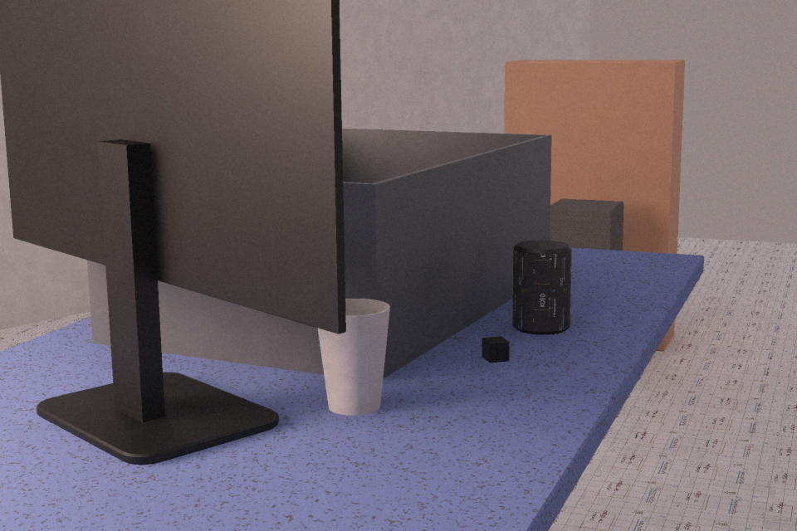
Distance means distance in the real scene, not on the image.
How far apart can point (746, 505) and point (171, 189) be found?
190.8 centimetres

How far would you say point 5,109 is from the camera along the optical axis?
1.306m

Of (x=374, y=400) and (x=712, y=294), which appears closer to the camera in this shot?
(x=374, y=400)

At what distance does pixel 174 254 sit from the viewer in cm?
107.5

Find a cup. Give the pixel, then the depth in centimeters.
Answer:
(356,358), 114.0 centimeters

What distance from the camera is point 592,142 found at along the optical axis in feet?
12.263

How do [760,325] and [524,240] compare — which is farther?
[760,325]

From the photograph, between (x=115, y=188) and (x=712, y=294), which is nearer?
(x=115, y=188)

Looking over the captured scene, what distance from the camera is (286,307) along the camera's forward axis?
0.954 metres

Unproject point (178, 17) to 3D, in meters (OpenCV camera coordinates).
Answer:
(-0.195, -0.219, 1.012)

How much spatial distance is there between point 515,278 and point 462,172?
0.499 ft

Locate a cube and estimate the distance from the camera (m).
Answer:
(496, 349), 1.332 m

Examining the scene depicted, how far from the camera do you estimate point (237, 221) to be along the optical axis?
98.9 centimetres

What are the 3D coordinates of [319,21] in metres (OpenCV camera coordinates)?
(-0.060, -0.185, 0.868)

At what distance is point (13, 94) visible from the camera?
1.284 meters

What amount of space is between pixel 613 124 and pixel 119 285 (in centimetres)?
280.6

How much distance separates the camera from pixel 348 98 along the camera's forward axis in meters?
5.215

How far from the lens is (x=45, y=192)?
1.261 meters

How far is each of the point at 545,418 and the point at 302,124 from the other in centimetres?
42.1
